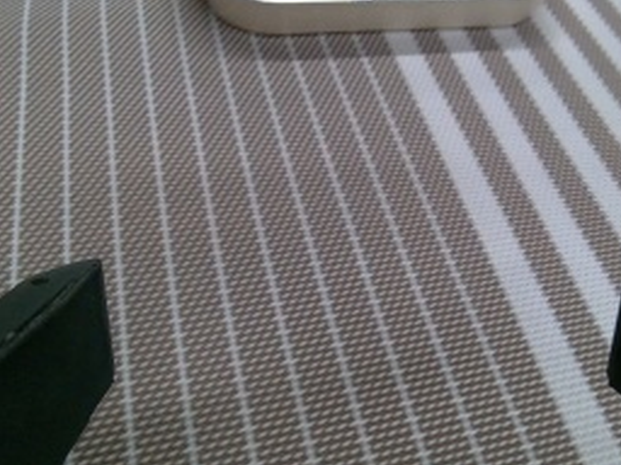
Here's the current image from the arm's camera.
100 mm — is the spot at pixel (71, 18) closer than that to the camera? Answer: no
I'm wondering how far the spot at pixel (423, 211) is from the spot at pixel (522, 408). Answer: 61 mm
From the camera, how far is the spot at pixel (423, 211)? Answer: 158 mm
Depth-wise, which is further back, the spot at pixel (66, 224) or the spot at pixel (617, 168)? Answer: the spot at pixel (617, 168)
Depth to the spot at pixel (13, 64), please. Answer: 172 mm
